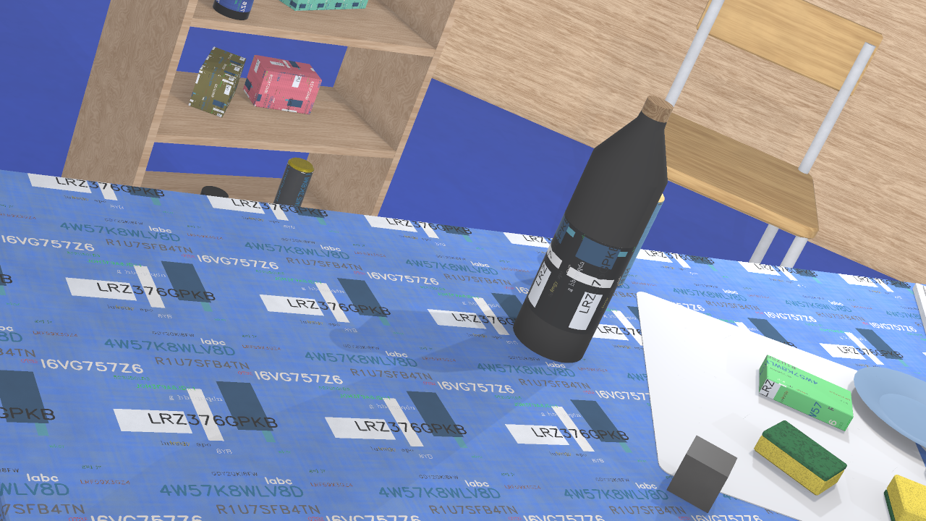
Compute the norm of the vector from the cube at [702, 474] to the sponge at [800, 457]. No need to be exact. 0.2 m
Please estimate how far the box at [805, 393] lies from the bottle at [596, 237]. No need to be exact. 0.4 m
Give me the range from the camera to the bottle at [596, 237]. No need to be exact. 1.6 m
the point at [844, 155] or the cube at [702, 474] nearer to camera the cube at [702, 474]
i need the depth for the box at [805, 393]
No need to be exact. 1.7 m
